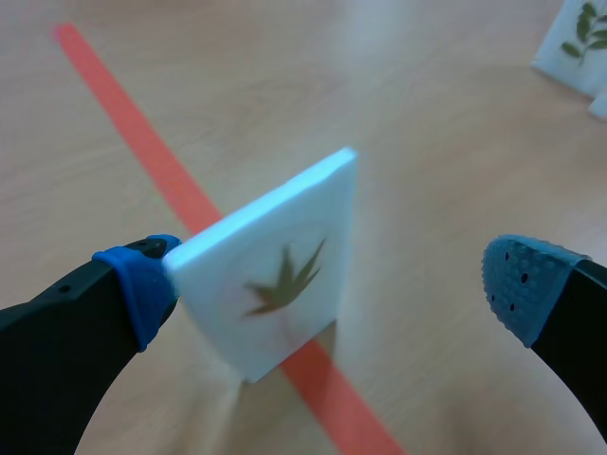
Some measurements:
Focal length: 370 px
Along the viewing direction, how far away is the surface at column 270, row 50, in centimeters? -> Approximately 27.7 cm.
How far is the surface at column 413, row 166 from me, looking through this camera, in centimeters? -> Depth: 21.6 cm.
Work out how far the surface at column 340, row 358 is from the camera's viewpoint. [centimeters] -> Roughly 15.3 cm.
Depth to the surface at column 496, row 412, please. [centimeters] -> Estimated at 14.3 cm.
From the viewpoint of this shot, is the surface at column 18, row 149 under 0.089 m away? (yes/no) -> no
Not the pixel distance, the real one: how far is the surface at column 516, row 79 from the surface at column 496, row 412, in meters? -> roughly 0.241 m
